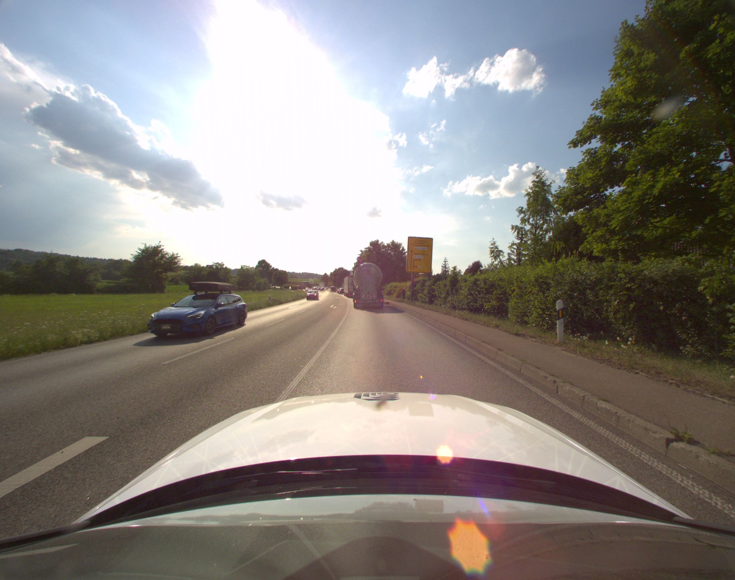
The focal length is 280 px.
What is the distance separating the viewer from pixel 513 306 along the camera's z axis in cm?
1057

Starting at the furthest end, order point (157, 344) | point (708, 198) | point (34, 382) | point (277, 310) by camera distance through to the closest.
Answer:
point (277, 310) > point (157, 344) > point (708, 198) > point (34, 382)

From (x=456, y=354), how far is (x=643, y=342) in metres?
3.82

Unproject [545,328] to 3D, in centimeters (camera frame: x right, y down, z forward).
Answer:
(531, 121, 843)

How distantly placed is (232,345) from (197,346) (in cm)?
87

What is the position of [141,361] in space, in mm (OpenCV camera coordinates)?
(-5154, 1606, 6130)

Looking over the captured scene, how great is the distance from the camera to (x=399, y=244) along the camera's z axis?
61.7 m

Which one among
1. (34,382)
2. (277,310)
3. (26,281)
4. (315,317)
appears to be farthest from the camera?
(26,281)

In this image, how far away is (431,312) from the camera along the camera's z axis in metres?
16.6

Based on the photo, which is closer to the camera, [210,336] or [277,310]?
[210,336]

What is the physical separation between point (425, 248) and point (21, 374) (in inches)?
1015

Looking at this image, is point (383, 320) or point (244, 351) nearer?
point (244, 351)

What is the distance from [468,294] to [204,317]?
12.5 m

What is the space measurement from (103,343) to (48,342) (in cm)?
111

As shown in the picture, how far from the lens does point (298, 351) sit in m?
6.92

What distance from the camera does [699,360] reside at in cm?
478

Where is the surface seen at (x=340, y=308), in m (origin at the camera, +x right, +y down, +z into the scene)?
(-2.73, 1.68, 23.04)

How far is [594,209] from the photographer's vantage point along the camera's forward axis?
27.6 ft

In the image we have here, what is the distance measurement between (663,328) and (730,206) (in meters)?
2.58

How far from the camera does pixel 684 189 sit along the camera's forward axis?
6373mm

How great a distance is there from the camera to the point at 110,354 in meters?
6.76

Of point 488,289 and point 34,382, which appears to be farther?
point 488,289

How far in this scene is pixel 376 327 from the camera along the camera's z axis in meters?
11.2
